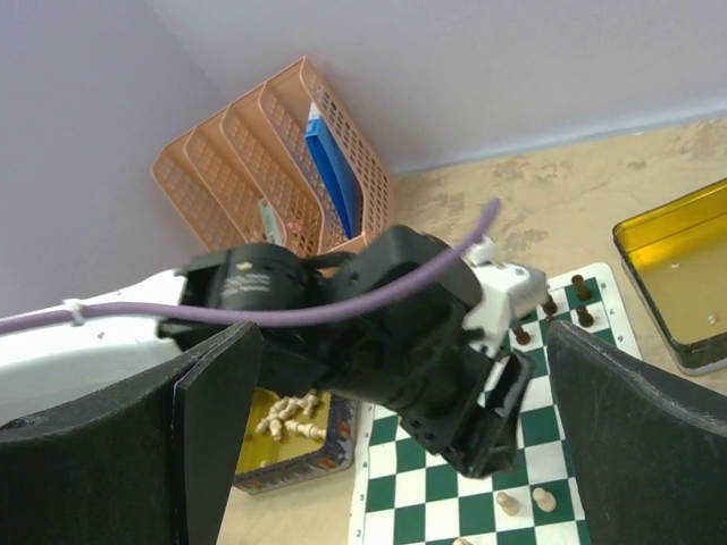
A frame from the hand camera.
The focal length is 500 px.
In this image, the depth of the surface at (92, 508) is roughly 7.3 cm.
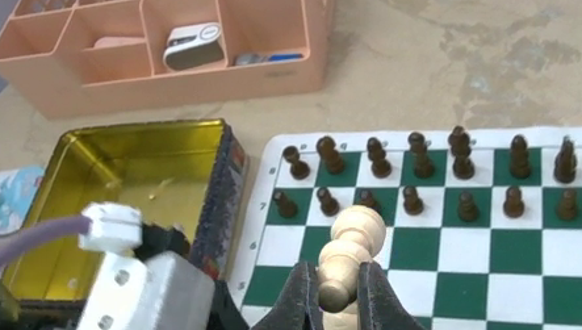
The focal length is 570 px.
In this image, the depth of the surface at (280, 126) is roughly 54.4 cm.
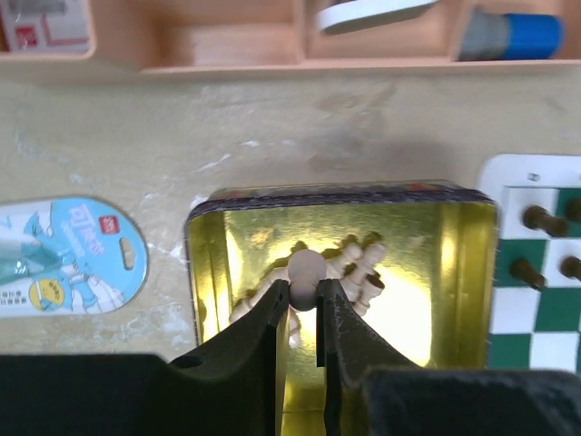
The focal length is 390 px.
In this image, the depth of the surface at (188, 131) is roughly 24.9 cm.
